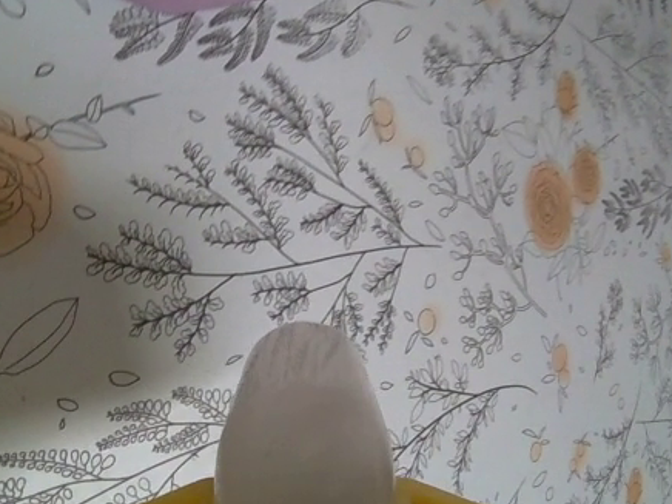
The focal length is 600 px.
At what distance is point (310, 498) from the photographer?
61mm

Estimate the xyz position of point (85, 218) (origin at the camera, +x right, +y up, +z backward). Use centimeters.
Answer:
(-5.3, 0.7, -12.5)

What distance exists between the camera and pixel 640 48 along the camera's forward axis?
1.135 ft

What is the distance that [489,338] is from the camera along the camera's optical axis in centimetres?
22.8

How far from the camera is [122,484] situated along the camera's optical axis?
4.95 inches

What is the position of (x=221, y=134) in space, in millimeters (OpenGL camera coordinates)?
(-29, 29, -150)

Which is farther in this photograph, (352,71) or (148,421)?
(352,71)

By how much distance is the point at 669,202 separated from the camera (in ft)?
1.21

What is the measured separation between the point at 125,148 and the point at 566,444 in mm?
226

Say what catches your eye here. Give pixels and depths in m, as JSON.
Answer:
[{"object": "charging case", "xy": [304, 456], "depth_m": 0.063}]

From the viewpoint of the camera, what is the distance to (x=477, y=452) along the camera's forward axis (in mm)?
218

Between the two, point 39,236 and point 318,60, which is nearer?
point 39,236

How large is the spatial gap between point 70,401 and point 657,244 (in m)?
0.33

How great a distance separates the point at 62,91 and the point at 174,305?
5.2 cm

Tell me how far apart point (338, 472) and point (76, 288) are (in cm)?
8.2

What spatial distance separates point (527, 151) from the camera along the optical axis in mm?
255

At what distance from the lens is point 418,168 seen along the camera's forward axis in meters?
0.20

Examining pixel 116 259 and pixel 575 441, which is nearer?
pixel 116 259
